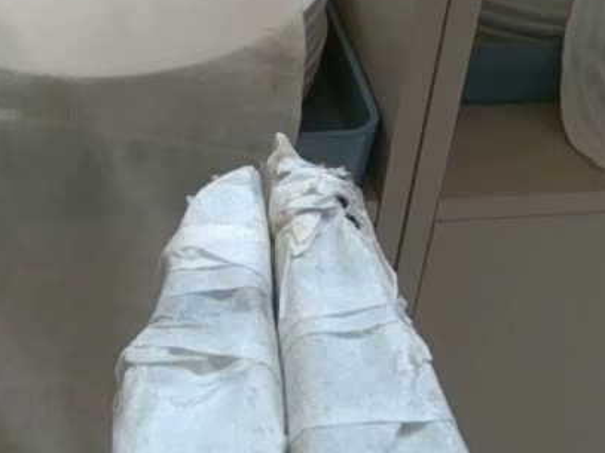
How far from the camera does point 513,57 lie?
23.00 inches

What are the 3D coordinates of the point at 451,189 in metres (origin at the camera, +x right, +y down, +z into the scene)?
(0.078, -0.019, 0.530)

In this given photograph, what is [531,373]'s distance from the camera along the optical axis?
0.628 meters

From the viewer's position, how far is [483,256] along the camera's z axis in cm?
55.5

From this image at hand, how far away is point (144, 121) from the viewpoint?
46.2 centimetres

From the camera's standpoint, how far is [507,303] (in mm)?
584

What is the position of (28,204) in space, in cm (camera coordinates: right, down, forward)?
(-13.9, -1.1, 46.6)

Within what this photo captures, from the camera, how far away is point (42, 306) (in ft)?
1.624

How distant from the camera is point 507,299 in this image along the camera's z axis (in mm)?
582

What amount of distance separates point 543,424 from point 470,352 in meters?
0.101

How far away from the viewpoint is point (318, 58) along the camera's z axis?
1.699 feet

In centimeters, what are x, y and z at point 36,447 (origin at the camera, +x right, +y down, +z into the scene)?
(-15.6, 12.9, 53.6)

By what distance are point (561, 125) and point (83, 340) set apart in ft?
1.008

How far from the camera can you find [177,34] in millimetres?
489
